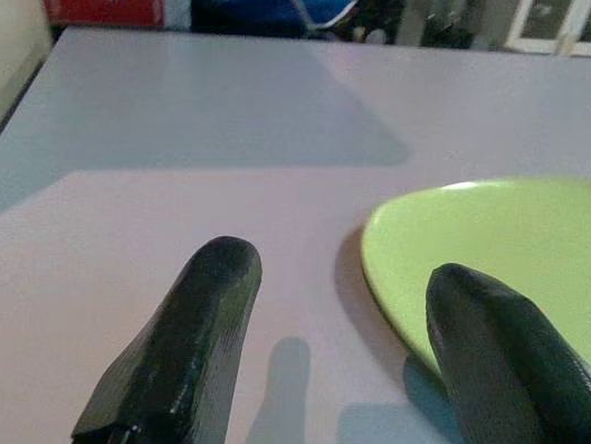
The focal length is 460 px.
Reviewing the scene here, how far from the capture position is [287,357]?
0.553 ft

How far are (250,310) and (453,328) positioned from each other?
0.144 ft

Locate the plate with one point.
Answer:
[523,253]

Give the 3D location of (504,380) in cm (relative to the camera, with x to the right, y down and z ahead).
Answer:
(3.2, 2.5, 6.9)

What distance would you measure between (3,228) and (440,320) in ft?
0.697

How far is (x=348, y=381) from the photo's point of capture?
16.1 cm

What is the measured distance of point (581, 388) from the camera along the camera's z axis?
61 millimetres

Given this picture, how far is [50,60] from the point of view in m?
0.449

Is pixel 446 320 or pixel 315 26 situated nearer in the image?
pixel 446 320

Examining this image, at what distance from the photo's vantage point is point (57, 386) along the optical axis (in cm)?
15.0

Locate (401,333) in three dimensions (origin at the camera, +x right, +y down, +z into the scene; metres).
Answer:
(0.043, 0.045, 0.181)

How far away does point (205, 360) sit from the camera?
2.54 inches

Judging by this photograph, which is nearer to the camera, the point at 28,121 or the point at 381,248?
the point at 381,248

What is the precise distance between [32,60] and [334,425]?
1.807 feet

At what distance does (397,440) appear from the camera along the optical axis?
14.3cm

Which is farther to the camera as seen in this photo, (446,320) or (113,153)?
(113,153)

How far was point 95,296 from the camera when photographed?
0.186m

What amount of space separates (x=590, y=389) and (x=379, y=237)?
17.4cm
